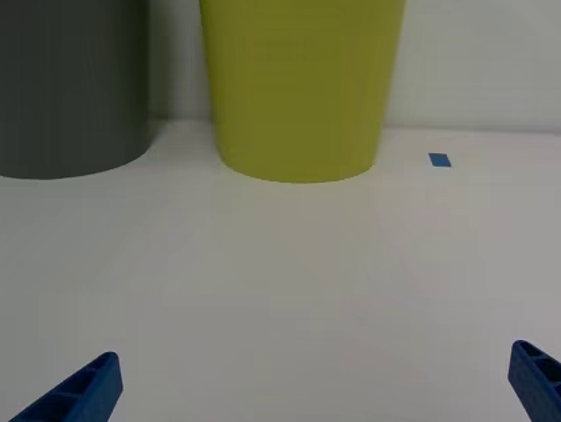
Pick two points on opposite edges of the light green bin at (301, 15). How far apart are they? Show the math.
Actual size ≈ 16.5 cm
Opposite edges: (203, 21), (396, 43)
Size in the image = √((396 - 203)² + (43 - 21)²) = 194 px
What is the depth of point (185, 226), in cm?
38.7
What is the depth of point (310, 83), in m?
0.426
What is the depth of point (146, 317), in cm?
29.0
